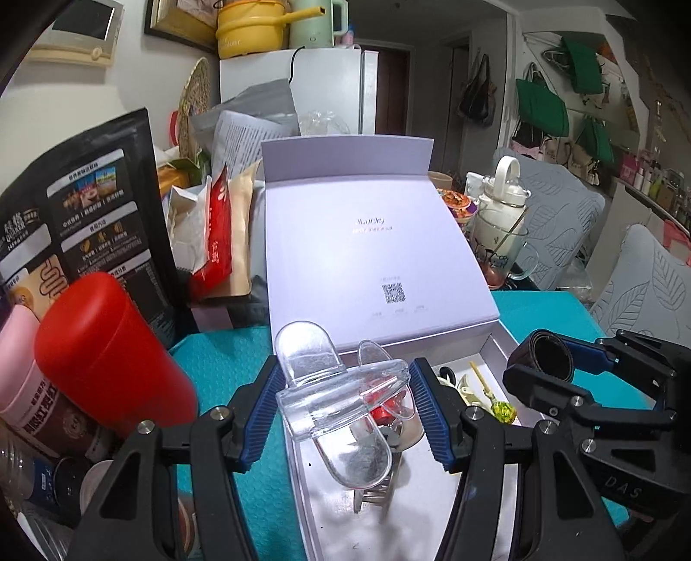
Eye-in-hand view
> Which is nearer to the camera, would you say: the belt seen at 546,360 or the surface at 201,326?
belt seen at 546,360
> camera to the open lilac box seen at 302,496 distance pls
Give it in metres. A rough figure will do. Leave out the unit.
0.14
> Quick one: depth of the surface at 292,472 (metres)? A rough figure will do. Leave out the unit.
0.14
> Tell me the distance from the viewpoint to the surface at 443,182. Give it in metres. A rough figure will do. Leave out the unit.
0.62
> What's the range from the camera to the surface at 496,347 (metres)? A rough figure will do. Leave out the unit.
0.24
